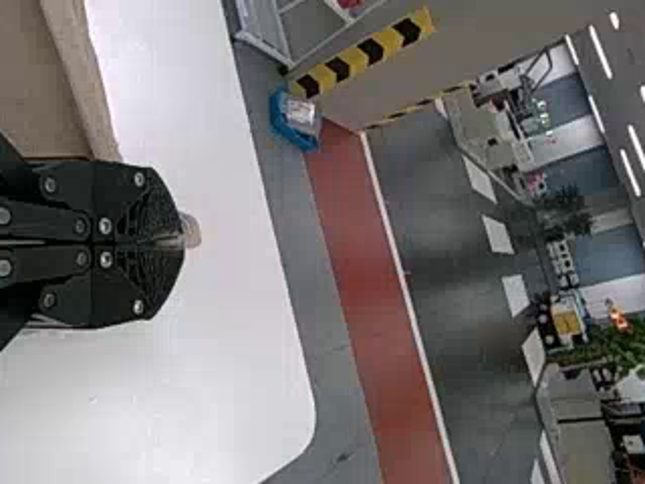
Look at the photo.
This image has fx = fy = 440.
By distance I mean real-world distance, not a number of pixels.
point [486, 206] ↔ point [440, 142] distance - 190 centimeters
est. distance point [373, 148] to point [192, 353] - 306 centimeters
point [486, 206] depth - 670 centimeters
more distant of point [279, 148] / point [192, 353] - point [279, 148]
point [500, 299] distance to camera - 548 centimeters
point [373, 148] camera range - 325 centimeters
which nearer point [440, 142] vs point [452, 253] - point [452, 253]
